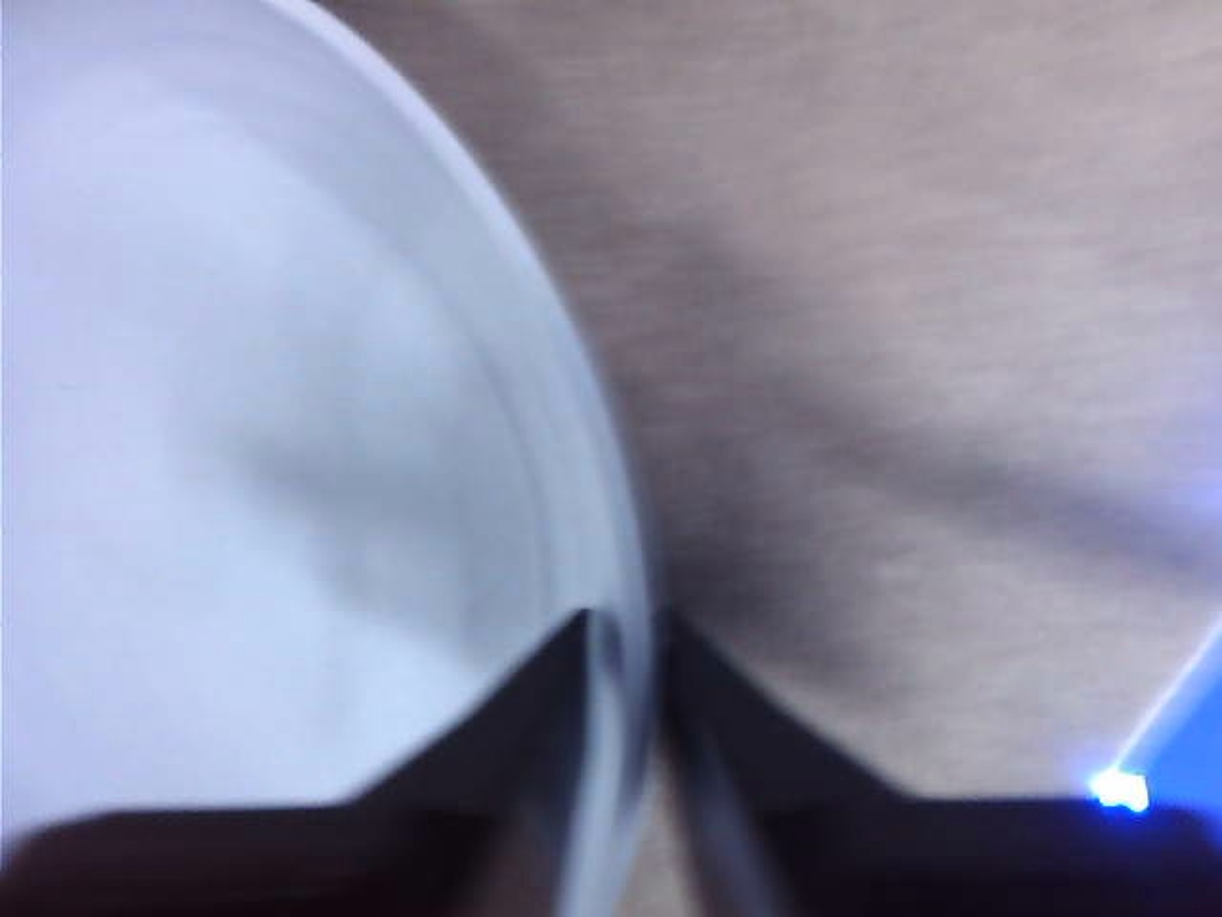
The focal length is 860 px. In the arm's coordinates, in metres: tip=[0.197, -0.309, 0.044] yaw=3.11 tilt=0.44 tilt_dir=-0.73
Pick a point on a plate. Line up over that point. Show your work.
Plate: pixel (249, 459)
Where the gripper would land: (697, 610)
Offset right in the image ≈ -0.083 m
Offset up in the image ≈ 0.027 m
Image right, in the arm's axes = (cos(yaw), sin(yaw)) = (cos(3.11), sin(3.11)) = (-1.000, 0.032)
Image up, in the arm's axes = (-sin(yaw), cos(yaw)) = (-0.032, -1.000)
Move = offset right × image right + offset up × image up = -0.083 × (-1.000, 0.032) + 0.027 × (-0.032, -1.000) = (0.082, -0.030) m
Goal = tip + move = (0.197, -0.309) + (0.082, -0.030) = (0.279, -0.339) m
Length of the move = √(0.082² + (-0.030)²) = 0.087 m
Lined up already (within 0.02 m)? 0.087 ≥ 0.02, so no
